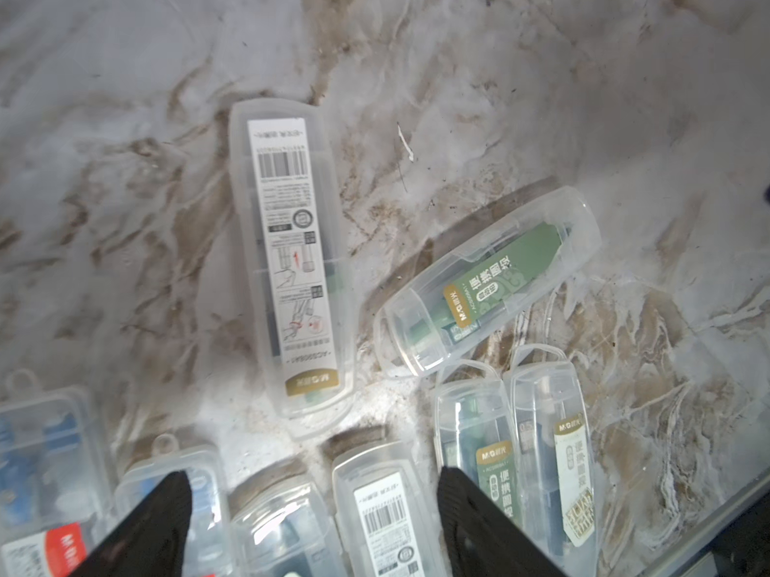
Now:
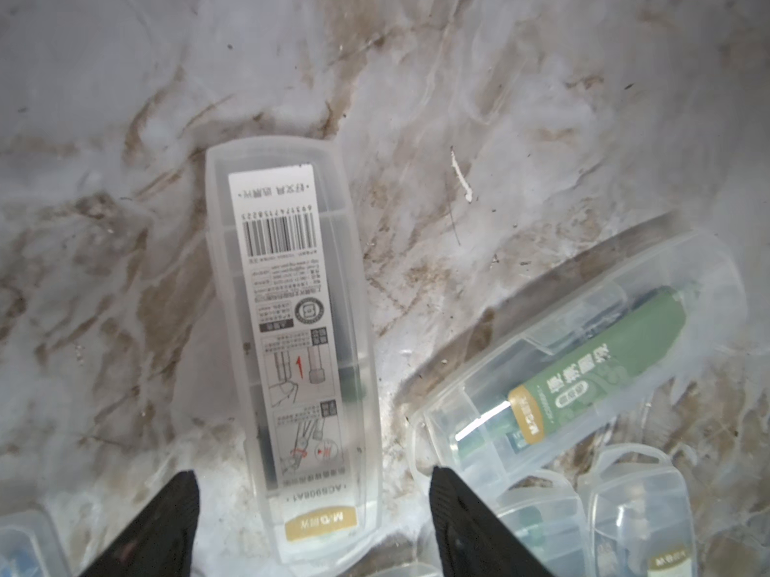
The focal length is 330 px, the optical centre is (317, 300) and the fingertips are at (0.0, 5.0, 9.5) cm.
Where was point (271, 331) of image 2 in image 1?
[276, 231]
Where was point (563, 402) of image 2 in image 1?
[482, 297]
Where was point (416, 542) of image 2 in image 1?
[384, 424]
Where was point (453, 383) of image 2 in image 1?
[405, 287]
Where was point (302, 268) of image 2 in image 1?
[298, 188]
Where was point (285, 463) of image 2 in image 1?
[286, 332]
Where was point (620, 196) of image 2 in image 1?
[515, 164]
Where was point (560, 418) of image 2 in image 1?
[480, 309]
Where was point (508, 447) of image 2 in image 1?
[448, 338]
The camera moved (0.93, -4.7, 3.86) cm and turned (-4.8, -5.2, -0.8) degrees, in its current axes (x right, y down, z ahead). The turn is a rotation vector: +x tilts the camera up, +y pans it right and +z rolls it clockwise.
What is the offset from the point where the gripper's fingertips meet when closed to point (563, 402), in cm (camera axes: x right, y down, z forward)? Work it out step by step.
Same point in image 1: (482, 297)
Lens distortion: small
With the camera's turn undone = (482, 297) rotated by (4.8, 5.2, 0.8) degrees = (522, 271)
Disparity in y = 271 - 402 = -131 px
Pixels from centre = 271 - 300 = -29 px
Depth = (focal length * move down - pixels from centre * move ahead) / disparity = (330 * (-4.7) - (-29) * 3.86) / (-131) = (-1551 - (-111.94)) / (-131) = -1439.06 / (-131) = 11.0 cm
Right of the camera ≈ 8.2 cm
Down from the camera ≈ 3.2 cm
Offset = (right, down, depth) - fingertips = (8.2, 3.2, 11.0) - (0.0, 5.0, 9.5) = (8.2, -1.8, 1.5) cm
Between the fingers? no
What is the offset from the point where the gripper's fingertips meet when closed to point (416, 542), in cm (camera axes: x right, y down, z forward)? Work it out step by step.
Same point in image 1: (384, 424)
Lens distortion: small
With the camera's turn undone = (384, 424) rotated by (4.8, 5.2, 0.8) degrees = (412, 397)
Disparity in y = 397 - 542 = -145 px
Pixels from centre = 397 - 300 = 97 px
Depth = (focal length * move down - pixels from centre * move ahead) / disparity = (330 * (-4.7) - 97 * 3.86) / (-145) = (-1551 - 374.42) / (-145) = -1925.42 / (-145) = 13.3 cm
Right of the camera ≈ 4.0 cm
Down from the camera ≈ 9.2 cm
Offset = (right, down, depth) - fingertips = (4.0, 9.2, 13.3) - (0.0, 5.0, 9.5) = (4.0, 4.2, 3.8) cm
Between the fingers? no
